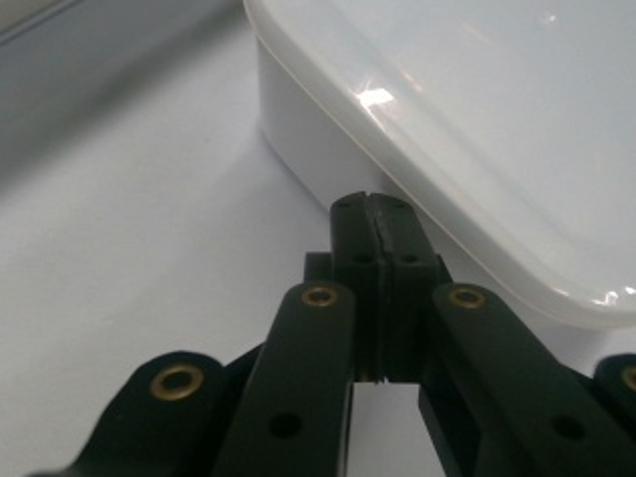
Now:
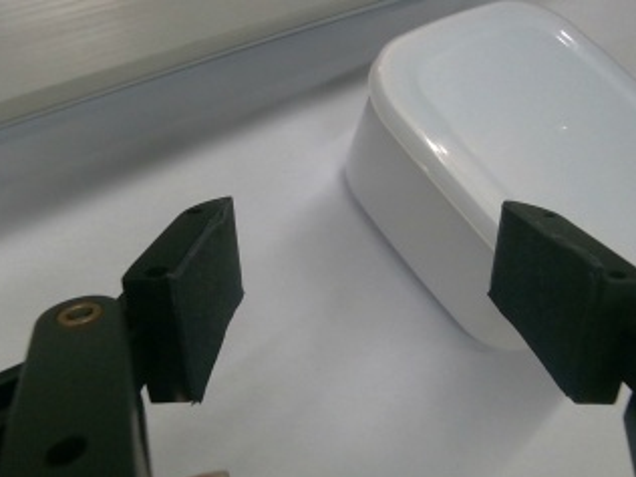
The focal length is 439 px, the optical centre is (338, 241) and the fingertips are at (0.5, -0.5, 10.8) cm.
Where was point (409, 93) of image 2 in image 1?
[318, 8]
